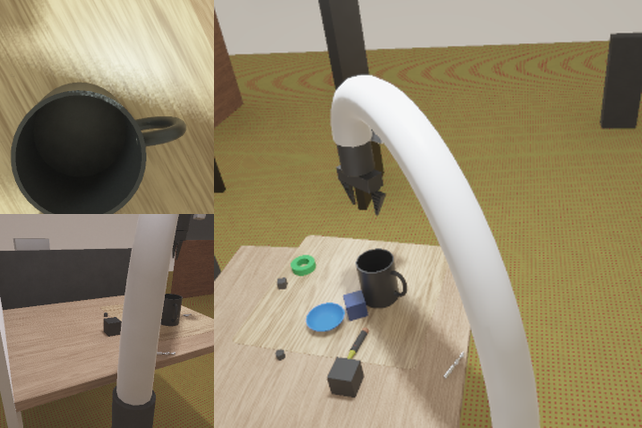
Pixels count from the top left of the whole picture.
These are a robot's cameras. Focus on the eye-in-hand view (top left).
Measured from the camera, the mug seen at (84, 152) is 37.6 centimetres away.
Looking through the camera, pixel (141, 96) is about 37.8 centimetres away.
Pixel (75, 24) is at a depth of 36.9 centimetres.
